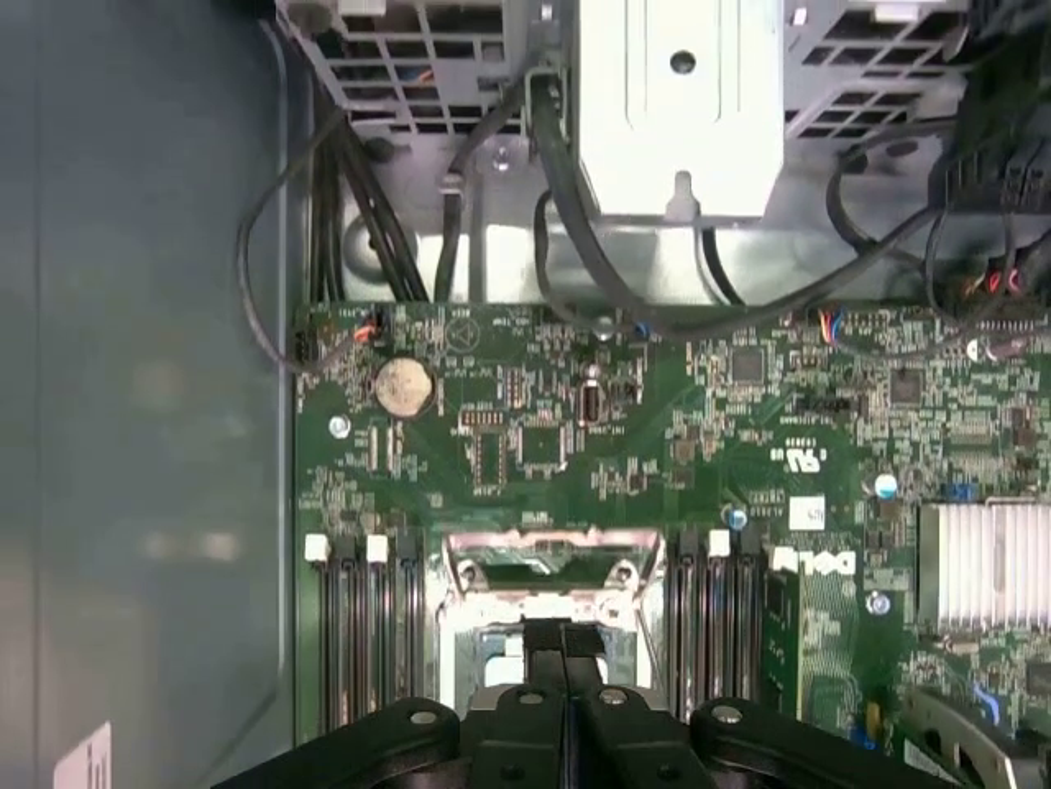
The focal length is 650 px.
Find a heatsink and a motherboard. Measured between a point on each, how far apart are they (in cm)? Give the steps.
Heatsink: at (982, 551), depth ≈ 22.7 cm
Motherboard: at (793, 521), depth ≈ 23.7 cm
Offset across the image ≈ 6.4 cm
Depth offset = 23.7 - 22.7 = 1.0 cm
Total distance = sqrt(offset across the image^2 + depth offset^2) = sqrt(6.4^2 + 1.0^2) = 6.5 cm
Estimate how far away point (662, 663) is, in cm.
23.6
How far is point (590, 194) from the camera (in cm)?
15.5
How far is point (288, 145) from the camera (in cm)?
22.9
